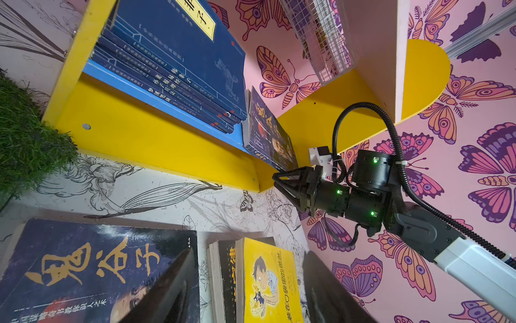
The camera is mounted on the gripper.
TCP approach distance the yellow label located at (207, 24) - 9.8 inches
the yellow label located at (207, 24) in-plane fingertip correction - Left: 2.1 inches, up: 5.2 inches
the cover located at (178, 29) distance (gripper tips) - 9.3 inches
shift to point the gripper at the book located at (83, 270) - Left: 6.7 inches, down: 3.8 inches
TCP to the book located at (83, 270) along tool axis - 2.4 inches
